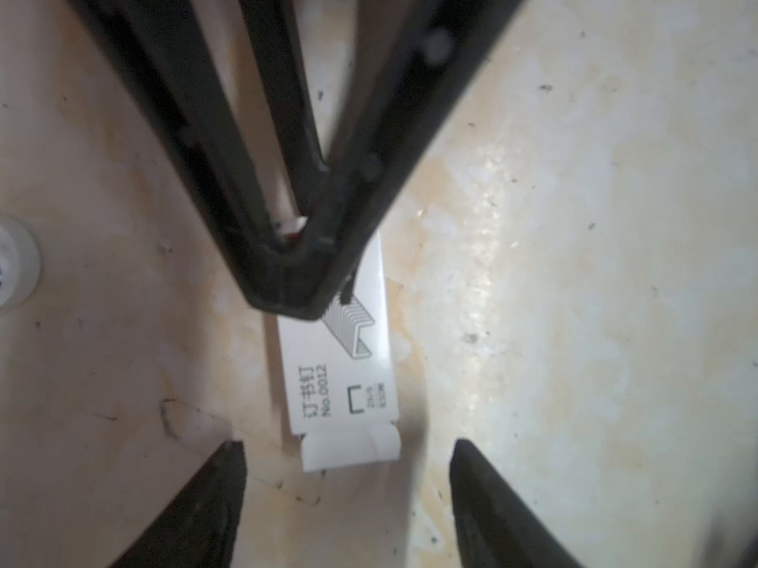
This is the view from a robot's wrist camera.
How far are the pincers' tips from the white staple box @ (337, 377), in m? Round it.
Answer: 0.02 m from the fingertips.
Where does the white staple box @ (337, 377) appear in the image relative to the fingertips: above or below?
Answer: In the image, the white staple box @ (337, 377) is above the fingertips.
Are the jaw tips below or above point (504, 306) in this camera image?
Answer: The jaw tips appear below point (504, 306) in the camera image.
